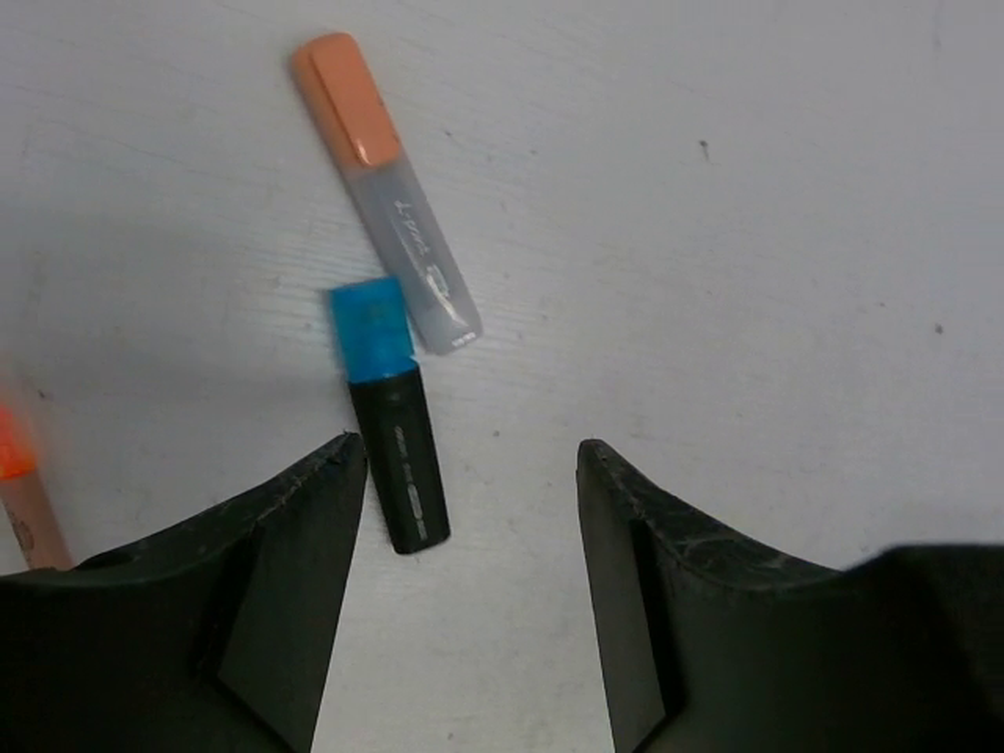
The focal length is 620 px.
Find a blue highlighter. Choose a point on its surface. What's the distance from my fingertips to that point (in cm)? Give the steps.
Where the fingertips would meet: at (468, 451), depth ~ 14.9 cm
Blue highlighter: at (367, 309), depth ~ 21.8 cm
Forward = object depth - fingertip depth = 21.8 - 14.9 = 6.9 cm
Right of the fingertips ~ -3.8 cm
Down from the fingertips ~ -4.2 cm
Total distance = sqrt(forward**2 + right**2 + down**2) = sqrt(6.9**2 + (-3.8)**2 + (-4.2)**2) = 8.9 cm
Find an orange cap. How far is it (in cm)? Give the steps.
Location: (336, 82)
Edges: (314, 118), (377, 89)
Size in the image = sqrt((377 - 314)**2 + (118 - 89)**2) = 69 px
True size ~ 2.4 cm
Distance from the camera = focal length * true size / size in the image = 620 * 2.4 / 69 = 21.6 cm
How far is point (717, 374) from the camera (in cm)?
30.5
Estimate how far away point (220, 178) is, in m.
0.21
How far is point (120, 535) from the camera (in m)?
0.21
